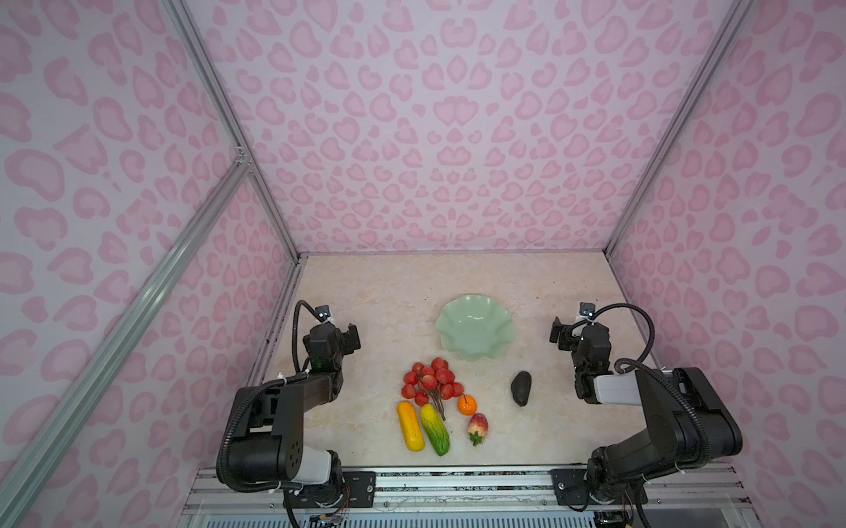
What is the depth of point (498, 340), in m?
0.989
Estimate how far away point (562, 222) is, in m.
1.175
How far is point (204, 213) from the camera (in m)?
0.776
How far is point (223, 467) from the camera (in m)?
0.400
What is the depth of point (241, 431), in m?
0.449
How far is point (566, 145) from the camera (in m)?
0.964
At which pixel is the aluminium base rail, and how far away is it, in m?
(362, 498), 0.736 m
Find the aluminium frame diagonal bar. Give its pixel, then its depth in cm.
(240, 165), 91.4 cm
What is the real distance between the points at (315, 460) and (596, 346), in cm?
60.4
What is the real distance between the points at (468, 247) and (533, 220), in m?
0.255
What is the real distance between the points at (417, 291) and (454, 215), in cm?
29.8
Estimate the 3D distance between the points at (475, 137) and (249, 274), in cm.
79.0
